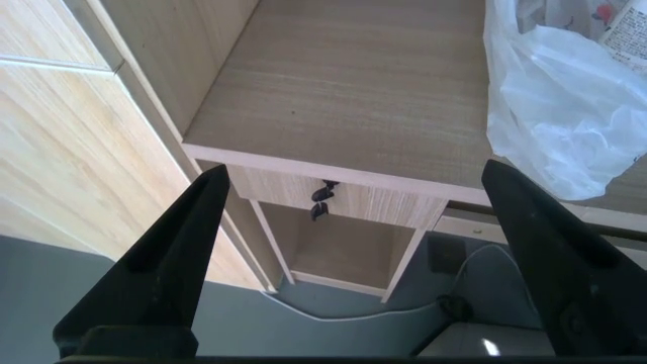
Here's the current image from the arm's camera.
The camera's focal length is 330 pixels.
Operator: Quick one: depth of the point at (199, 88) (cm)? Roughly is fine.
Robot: ~40 cm
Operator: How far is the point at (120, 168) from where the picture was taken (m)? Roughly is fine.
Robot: ~0.43 m
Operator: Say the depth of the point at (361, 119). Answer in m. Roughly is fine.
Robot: ~0.39 m
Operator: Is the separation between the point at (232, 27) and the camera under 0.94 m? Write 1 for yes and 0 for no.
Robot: 1
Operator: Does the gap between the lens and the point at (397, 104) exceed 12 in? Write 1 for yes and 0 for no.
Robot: 1
